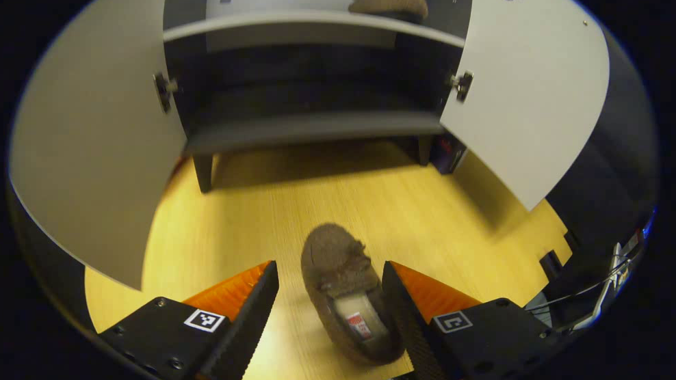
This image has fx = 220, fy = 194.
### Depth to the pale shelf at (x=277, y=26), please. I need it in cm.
37.9 cm

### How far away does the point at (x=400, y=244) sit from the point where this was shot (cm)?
32.4 cm

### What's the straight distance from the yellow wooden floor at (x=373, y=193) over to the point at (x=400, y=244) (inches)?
4.7 in

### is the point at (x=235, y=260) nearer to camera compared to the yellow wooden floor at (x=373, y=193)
yes

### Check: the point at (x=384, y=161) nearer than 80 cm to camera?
yes

